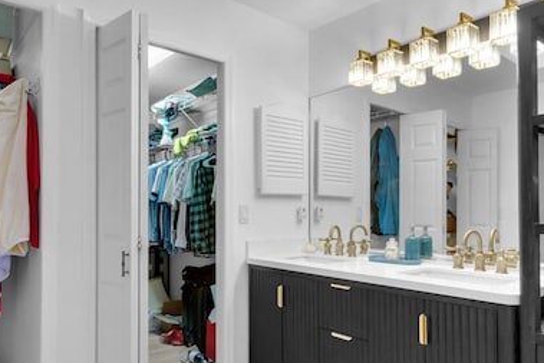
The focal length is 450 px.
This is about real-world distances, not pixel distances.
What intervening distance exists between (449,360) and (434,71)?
157 centimetres

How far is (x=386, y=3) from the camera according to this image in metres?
2.81

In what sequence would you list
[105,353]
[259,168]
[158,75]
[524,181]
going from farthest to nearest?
[158,75]
[259,168]
[105,353]
[524,181]

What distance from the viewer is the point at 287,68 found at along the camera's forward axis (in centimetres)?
319

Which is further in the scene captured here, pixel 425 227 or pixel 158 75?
pixel 158 75

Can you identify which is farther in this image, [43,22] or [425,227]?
[425,227]

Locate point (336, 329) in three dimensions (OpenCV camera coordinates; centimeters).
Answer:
(33, 76, 224)

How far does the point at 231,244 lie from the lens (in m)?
2.78

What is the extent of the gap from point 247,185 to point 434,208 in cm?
114

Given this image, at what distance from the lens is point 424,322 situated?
1837 mm

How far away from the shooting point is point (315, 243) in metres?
3.13

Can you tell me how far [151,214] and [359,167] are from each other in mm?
2065

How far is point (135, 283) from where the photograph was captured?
1.97 m

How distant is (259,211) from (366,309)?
1.08 metres

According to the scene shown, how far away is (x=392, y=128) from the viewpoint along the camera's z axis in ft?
9.25

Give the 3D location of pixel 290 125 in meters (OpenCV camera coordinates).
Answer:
(0.12, -0.37, 3.07)

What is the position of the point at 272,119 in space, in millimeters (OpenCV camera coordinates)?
(-1, -395, 2973)

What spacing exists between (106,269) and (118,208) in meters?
0.31

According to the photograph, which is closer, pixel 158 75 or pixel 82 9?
pixel 82 9

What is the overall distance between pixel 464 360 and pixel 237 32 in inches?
89.3

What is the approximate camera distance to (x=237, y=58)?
2931 mm

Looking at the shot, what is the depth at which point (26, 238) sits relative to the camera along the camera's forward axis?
2.04 m

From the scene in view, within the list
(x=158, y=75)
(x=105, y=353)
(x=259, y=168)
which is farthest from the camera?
(x=158, y=75)
